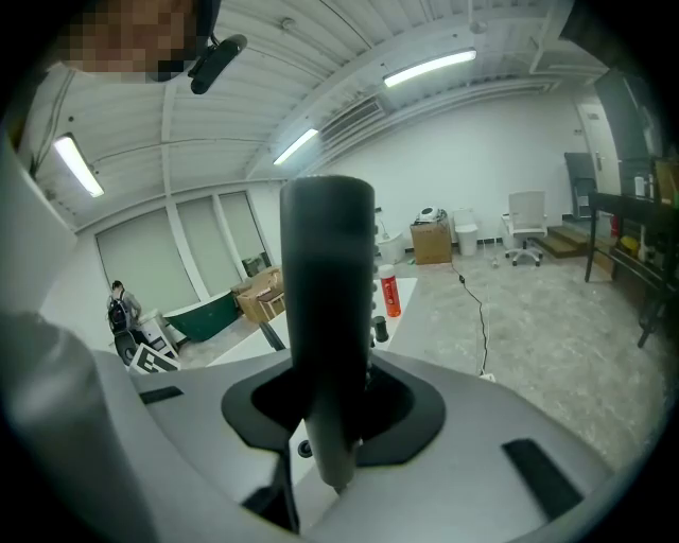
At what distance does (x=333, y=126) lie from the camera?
230.7cm

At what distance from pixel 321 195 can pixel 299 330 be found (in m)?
0.061

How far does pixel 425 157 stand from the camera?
2.403 m

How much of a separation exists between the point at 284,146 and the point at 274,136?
441 mm

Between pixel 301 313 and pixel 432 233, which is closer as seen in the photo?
pixel 301 313

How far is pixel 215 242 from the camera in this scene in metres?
2.990

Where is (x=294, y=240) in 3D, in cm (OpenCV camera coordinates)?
(-1.9, -1.2, 6.7)

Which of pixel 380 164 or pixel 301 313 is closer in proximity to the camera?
pixel 301 313

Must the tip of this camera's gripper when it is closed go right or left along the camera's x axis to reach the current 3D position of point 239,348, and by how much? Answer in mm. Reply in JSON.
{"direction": "left", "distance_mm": 553}

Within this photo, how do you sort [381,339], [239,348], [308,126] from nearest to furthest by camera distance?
[381,339] < [239,348] < [308,126]

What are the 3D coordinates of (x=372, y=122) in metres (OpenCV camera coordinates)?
(0.600, -2.610, 2.267)

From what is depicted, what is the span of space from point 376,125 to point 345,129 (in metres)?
0.561

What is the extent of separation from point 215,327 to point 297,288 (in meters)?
3.270

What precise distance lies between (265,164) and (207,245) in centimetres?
220.3

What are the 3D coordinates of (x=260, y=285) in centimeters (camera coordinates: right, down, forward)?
(-128.0, 29.8, 243.4)

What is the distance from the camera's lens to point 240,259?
3.277 m

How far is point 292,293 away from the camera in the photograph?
7.0 cm

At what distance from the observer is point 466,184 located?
7.194ft

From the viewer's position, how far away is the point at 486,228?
2261 mm

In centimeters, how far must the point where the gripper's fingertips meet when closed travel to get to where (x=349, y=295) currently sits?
5.7

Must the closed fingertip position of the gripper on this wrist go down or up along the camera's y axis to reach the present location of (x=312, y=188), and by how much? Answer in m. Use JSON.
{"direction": "up", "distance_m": 0.087}

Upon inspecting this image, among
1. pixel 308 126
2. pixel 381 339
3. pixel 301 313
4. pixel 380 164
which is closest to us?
pixel 301 313

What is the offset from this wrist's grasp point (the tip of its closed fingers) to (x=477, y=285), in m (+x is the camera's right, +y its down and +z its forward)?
(1.529, 0.149, 1.330)

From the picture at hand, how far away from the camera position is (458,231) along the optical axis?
7.160 ft

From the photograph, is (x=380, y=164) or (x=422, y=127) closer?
(x=422, y=127)

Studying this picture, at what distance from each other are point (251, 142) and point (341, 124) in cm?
155.9

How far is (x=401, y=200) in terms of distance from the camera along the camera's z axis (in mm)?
3015
